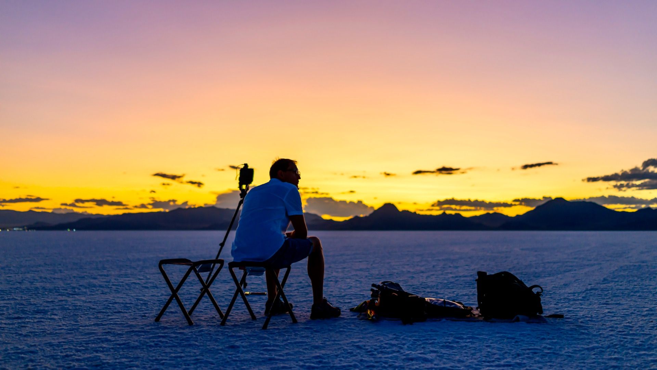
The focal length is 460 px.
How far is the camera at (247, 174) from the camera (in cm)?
631.2
